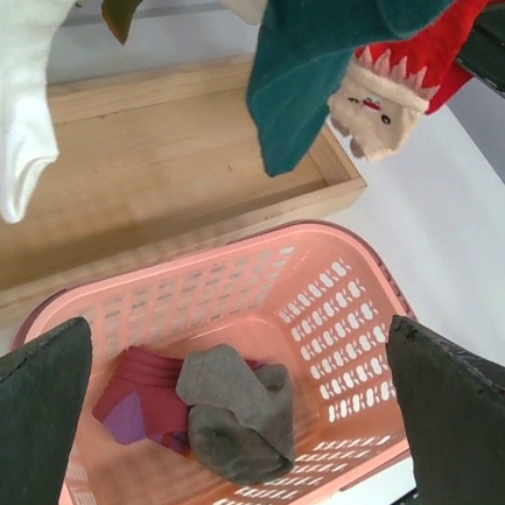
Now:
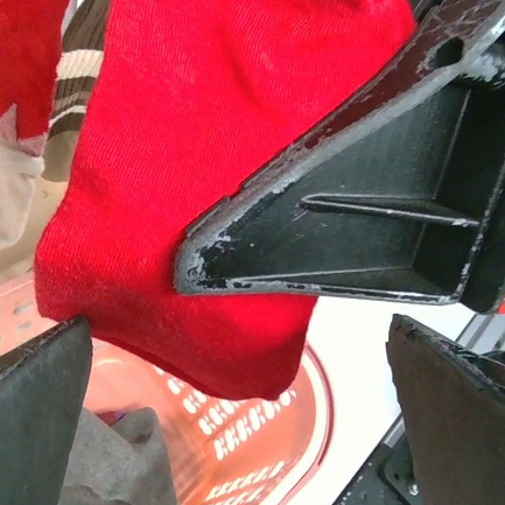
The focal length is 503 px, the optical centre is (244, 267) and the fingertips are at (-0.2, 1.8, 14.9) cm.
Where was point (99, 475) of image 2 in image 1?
[241, 406]
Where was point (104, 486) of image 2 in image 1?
[243, 415]
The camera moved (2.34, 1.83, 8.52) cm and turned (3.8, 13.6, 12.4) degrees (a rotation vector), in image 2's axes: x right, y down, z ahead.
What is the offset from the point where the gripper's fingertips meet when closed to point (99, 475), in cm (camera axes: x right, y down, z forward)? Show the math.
Match in image 1: (241, 406)
Lens distortion: small
With the camera's turn undone = (241, 406) rotated by (-3.8, -13.6, -12.4) degrees = (154, 457)
Disparity in x = 154 − 99 = 55 px
Pixels from centre = 154 − 244 = -90 px
Depth = (focal length × move right − pixels from centre × move ahead) / disparity = (503 × 2.34 − (-90) × 8.52) / 55 = (1177.02 − (-766.8)) / 55 = 1943.82 / 55 = 35.3 cm
Right of the camera = (x − centre x) × depth / focal length = (99 − 244) × 35.3 / 503 = -10.2 cm
Down from the camera = (y − centre y) × depth / focal length = (475 − 267) × 35.3 / 503 = 14.6 cm
From the fingertips = (right, down, depth) − fingertips = (-10.2, 14.6, 35.3) − (-0.2, 1.8, 14.9) = (-10.0, 12.8, 20.4) cm
Between the fingers? no
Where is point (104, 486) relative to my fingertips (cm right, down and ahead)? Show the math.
Match in image 1: (243, 415)
Lens distortion: small
With the camera's turn undone = (243, 415) rotated by (-3.8, -13.6, -12.4) degrees = (158, 465)
Disparity in x = 158 − 104 = 54 px
Pixels from centre = 158 − 244 = -86 px
Depth = (focal length × move right − pixels from centre × move ahead) / disparity = (503 × 2.34 − (-86) × 8.52) / 54 = (1177.02 − (-732.72)) / 54 = 1909.74 / 54 = 35.4 cm
Right of the camera = (x − centre x) × depth / focal length = (104 − 244) × 35.4 / 503 = -9.9 cm
Down from the camera = (y − centre y) × depth / focal length = (486 − 267) × 35.4 / 503 = 15.4 cm
From the fingertips = (right, down, depth) − fingertips = (-9.9, 15.4, 35.4) − (-0.2, 1.8, 14.9) = (-9.7, 13.6, 20.5) cm
Between the fingers? no
